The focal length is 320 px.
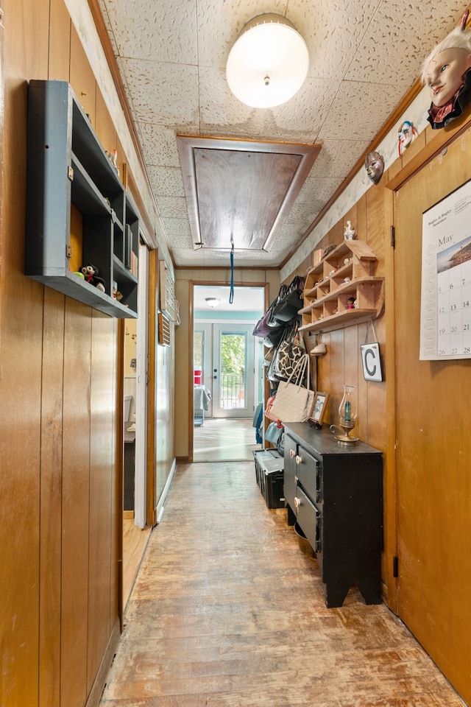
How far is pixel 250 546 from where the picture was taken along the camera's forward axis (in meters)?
2.08

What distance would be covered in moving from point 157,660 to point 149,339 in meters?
1.77

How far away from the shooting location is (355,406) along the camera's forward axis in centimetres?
196

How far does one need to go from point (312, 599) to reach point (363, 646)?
0.31 metres

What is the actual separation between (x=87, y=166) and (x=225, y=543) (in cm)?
220

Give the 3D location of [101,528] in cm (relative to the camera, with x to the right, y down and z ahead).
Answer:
(-50, 65, 118)

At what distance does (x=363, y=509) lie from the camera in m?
1.62

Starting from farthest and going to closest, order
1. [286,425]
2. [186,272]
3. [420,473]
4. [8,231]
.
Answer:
1. [186,272]
2. [286,425]
3. [420,473]
4. [8,231]

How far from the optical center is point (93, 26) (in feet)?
3.52

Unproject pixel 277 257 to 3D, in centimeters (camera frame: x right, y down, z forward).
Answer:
(47, -110, 361)

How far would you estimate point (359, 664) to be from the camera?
1.26 metres

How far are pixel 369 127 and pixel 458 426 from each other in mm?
1493

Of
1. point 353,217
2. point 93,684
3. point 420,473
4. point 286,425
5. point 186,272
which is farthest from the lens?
point 186,272

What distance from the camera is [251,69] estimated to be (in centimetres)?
117

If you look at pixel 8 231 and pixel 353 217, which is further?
pixel 353 217

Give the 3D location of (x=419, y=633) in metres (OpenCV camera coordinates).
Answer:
(0.78, 1.20, 1.35)

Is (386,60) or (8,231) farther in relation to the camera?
(386,60)

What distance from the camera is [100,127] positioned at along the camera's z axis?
1.14m

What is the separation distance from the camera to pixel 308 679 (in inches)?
47.1

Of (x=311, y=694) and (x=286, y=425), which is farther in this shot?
(x=286, y=425)

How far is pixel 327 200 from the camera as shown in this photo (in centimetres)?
233

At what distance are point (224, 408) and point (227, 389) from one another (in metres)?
0.42

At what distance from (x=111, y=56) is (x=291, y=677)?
2.47 meters
